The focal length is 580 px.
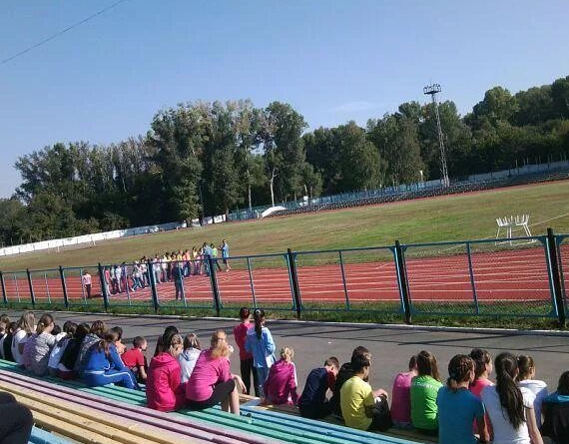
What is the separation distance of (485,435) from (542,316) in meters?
6.87

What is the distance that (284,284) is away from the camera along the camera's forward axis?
21.0 meters

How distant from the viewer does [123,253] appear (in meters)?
55.9

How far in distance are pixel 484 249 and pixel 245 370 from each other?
1591cm

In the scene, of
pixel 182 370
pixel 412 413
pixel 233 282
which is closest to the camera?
pixel 412 413

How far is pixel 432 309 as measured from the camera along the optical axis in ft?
43.3

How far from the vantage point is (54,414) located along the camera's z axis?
5.69 meters

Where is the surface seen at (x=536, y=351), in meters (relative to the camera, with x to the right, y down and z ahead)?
(4.22, 2.17, 9.71)

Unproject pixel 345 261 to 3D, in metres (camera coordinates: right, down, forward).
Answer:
(2.66, 1.73, 24.96)

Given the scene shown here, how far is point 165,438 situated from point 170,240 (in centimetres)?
6072

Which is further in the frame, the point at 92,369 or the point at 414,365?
the point at 92,369

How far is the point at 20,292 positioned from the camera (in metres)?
31.4

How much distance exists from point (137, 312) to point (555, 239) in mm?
14838

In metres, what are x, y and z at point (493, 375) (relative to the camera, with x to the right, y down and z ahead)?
(3.19, 2.35, 8.83)

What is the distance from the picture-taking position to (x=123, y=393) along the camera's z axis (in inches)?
304

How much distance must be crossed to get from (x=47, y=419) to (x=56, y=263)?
54.9 metres

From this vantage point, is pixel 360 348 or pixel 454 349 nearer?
pixel 360 348

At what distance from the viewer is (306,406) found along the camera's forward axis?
22.6ft

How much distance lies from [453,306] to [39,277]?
88.6ft

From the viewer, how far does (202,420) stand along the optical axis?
20.2 ft

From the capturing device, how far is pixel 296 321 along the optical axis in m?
15.0

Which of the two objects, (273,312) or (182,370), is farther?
(273,312)

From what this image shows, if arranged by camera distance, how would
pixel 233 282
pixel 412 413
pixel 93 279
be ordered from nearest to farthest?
pixel 412 413 → pixel 233 282 → pixel 93 279
